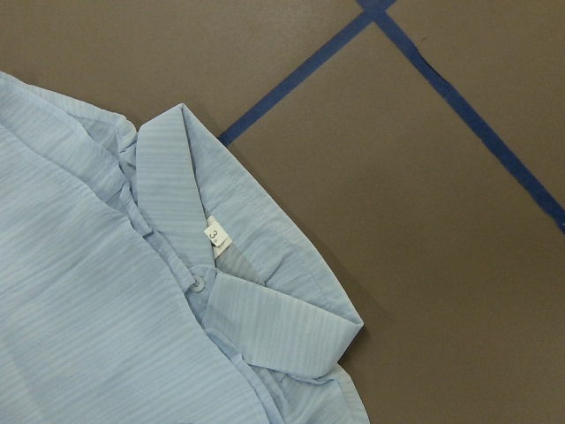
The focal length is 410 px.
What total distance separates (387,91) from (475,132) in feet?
0.206

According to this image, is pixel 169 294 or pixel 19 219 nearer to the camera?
pixel 169 294

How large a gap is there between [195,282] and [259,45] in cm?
17.6

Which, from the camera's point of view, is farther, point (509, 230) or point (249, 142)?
point (249, 142)

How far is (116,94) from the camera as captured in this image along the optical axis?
0.313m

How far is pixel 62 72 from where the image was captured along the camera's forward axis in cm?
32.3

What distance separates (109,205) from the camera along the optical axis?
1.007 ft

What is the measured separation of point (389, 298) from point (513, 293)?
2.98 inches

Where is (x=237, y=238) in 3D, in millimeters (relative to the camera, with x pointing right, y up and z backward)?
(-32, -19, -288)

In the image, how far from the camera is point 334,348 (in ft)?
0.859

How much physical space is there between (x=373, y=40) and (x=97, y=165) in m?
0.222

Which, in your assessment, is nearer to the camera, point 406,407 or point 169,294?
point 406,407

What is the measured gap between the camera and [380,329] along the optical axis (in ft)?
0.886

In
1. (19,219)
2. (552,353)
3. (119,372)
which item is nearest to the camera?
(552,353)

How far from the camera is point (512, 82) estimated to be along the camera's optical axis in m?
0.263

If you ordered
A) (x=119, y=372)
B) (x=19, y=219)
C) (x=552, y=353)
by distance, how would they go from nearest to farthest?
(x=552, y=353)
(x=119, y=372)
(x=19, y=219)

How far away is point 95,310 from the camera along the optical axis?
30.6cm

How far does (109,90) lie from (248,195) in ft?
0.458

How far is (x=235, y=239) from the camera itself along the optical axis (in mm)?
288

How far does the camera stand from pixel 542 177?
257 mm

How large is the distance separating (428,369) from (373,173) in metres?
0.132

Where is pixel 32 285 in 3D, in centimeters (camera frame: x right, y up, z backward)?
(-19.5, -5.8, -31.6)

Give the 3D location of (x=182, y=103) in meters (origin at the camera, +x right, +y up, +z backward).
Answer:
(-0.073, 0.077, -0.295)
